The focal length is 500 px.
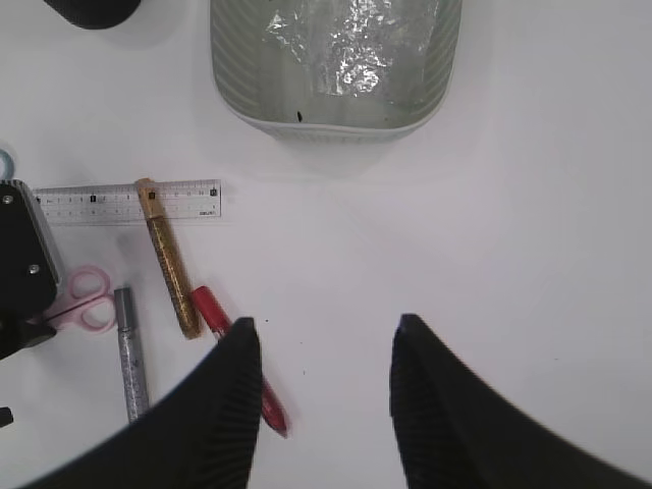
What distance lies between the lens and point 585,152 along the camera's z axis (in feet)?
1.266

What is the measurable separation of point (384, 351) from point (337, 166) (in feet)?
0.490

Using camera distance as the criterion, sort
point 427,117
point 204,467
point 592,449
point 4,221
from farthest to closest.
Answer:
point 592,449, point 427,117, point 4,221, point 204,467

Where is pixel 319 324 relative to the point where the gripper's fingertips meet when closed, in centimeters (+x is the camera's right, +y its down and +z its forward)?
(-0.6, 5.2, 27.0)

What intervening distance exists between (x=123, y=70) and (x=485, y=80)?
291mm

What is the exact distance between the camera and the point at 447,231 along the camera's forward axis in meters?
0.389

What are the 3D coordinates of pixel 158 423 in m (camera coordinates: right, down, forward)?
(-0.025, 0.029, 0.074)

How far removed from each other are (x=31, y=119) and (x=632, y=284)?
0.492 meters

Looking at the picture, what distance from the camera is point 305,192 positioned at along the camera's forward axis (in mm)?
396

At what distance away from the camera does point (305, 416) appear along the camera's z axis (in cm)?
38.8

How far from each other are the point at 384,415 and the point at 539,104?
10.54 inches

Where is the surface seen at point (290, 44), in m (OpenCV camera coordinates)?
(-0.029, -0.142, 0.394)

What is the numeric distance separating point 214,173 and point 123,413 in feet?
0.662

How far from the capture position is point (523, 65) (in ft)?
1.285

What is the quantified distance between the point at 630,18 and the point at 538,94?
91 millimetres

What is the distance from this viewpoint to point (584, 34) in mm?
390

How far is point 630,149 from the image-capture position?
15.11 inches

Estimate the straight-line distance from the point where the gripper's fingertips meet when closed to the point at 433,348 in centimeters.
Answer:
3.2

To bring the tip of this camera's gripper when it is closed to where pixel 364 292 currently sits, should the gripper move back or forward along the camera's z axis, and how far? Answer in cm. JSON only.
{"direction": "forward", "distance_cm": 26.9}

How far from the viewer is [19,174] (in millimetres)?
412

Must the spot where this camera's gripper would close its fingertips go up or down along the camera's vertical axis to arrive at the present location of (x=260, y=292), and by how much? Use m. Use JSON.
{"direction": "down", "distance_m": 0.028}

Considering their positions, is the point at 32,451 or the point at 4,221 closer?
the point at 4,221

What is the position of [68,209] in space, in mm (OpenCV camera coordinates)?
(-209, -13, 406)

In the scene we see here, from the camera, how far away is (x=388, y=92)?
1.268ft

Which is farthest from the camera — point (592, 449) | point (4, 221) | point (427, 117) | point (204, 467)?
point (592, 449)

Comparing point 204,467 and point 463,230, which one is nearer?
point 204,467

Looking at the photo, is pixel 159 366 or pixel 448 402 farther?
pixel 159 366
